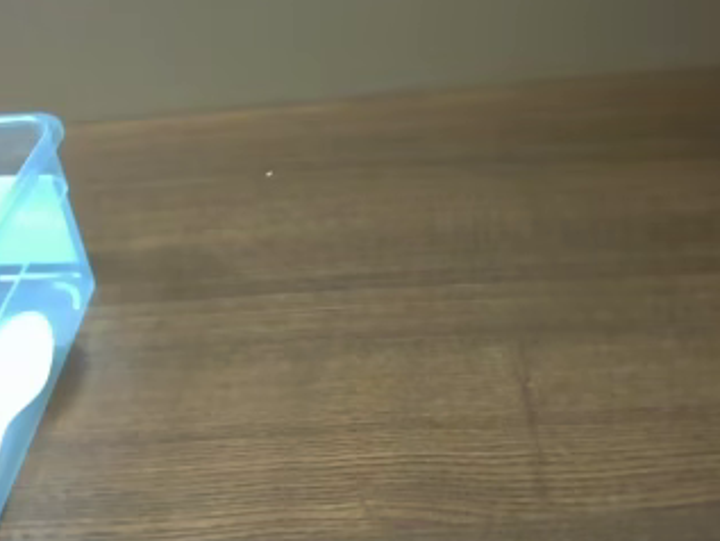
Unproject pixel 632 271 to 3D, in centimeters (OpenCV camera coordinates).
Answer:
(14.8, 0.1, 40.4)

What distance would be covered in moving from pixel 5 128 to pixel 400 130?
27.1 cm

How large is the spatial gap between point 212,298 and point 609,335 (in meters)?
0.211

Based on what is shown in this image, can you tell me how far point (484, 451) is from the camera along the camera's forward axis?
31.6cm

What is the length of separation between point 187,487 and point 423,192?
9.81 inches

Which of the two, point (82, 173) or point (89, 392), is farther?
point (82, 173)

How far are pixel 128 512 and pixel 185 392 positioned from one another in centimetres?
6.8

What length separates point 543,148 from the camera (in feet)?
1.673

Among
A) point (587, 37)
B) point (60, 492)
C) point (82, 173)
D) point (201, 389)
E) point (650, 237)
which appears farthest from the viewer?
point (587, 37)

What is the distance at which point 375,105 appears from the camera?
579mm

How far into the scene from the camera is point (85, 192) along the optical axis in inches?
19.96

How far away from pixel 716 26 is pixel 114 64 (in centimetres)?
45.8

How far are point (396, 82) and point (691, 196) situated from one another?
0.787 feet

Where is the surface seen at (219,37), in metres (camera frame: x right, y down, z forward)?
(-0.105, -0.172, 0.554)

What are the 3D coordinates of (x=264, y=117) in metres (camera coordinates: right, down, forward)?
(-0.074, -0.117, 0.575)

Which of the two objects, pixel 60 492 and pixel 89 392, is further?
pixel 89 392

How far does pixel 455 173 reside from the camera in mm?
494

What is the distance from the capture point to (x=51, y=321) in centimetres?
37.8

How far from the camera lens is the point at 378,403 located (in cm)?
34.1

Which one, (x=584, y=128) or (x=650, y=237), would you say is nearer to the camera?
(x=650, y=237)

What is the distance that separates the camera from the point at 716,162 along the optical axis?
1.592 feet

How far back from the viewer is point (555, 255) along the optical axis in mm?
419

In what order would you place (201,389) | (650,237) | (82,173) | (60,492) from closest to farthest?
(60,492), (201,389), (650,237), (82,173)
